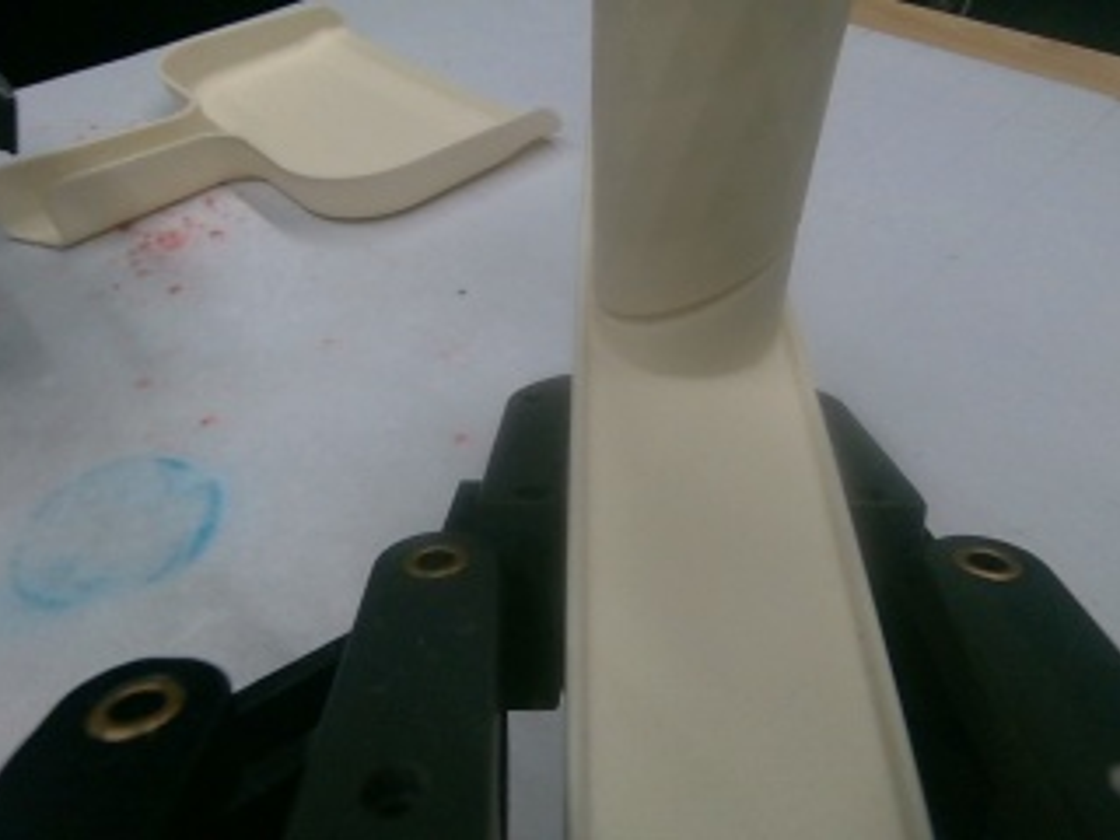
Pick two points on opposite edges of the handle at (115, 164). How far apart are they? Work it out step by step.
Actual size: about 3.1 cm
Edge pixels: (106, 137), (133, 216)
Size in the image = sqrt((133 - 106)^2 + (216 - 137)^2) = 83 px
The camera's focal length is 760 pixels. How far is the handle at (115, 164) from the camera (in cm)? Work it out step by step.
Depth = focal length * actual size / size in the image = 760 * 3.1 / 83 = 28.4 cm
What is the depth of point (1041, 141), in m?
0.297
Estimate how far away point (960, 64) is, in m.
0.346
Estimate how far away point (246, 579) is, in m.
0.173
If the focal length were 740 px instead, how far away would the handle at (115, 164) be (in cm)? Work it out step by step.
Depth = focal length * actual size / size in the image = 740 * 3.1 / 83 = 27.6 cm
